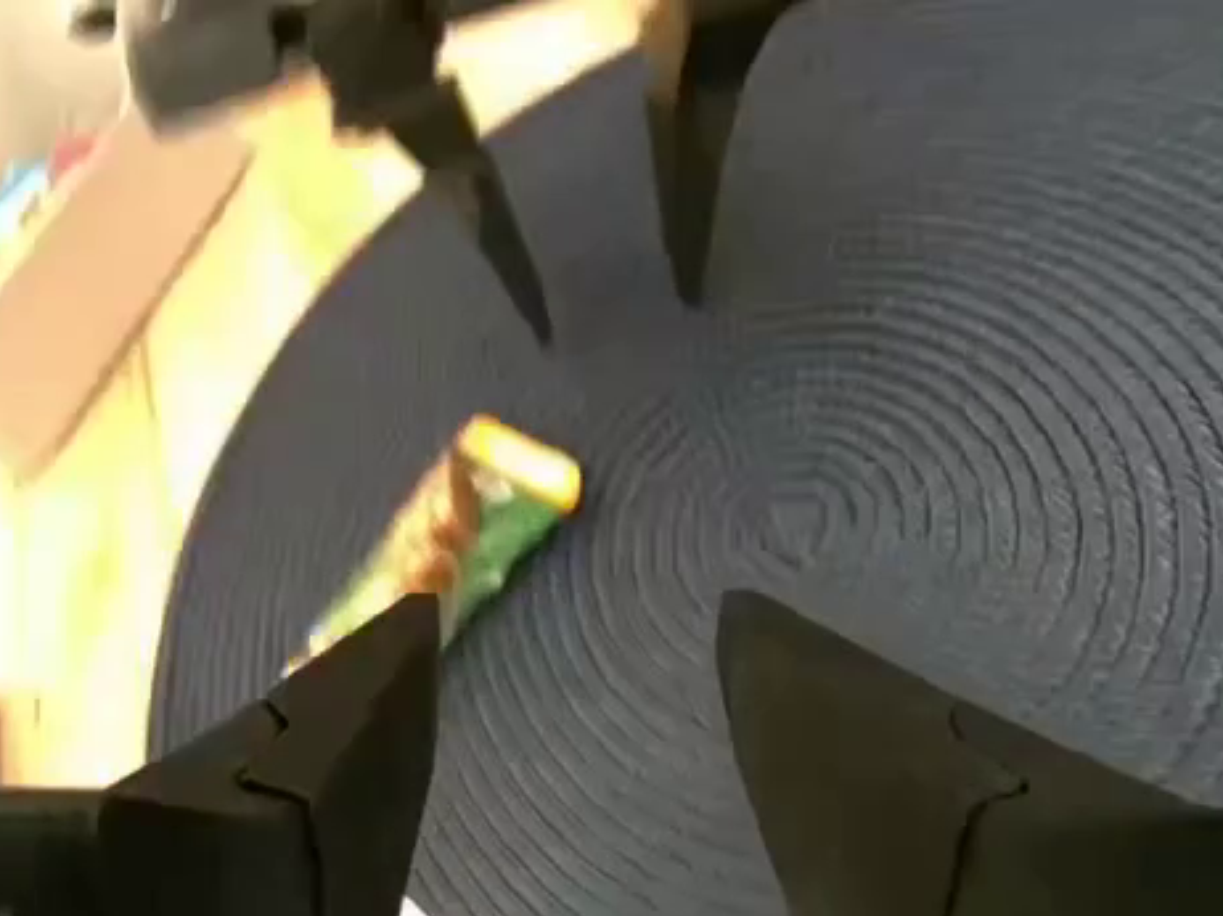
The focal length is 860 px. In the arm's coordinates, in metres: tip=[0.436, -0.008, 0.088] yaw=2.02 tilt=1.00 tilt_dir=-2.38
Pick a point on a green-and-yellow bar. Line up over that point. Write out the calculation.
Green-and-yellow bar: pixel (459, 538)
Where the gripper would land: (745, 789)
Error right in the image ~ -0.056 m
Error up in the image ~ 0.063 m
Image right, in the arm's axes = (cos(yaw), sin(yaw)) = (cos(2.02), sin(2.02)) = (-0.434, 0.901)
Image up, in the arm's axes = (-sin(yaw), cos(yaw)) = (-0.901, -0.434)
Move = error right * image right + error up * image up = -0.056 * (-0.434, 0.901) + 0.063 * (-0.901, -0.434) = (-0.032, -0.078) m
Goal = tip + move = (0.436, -0.008) + (-0.032, -0.078) = (0.404, -0.086) m
Length of the move = sqrt((-0.032)**2 + (-0.078)**2) = 0.084 m
Lined up before moving (within 0.02 m)? 0.084 >= 0.02, so no
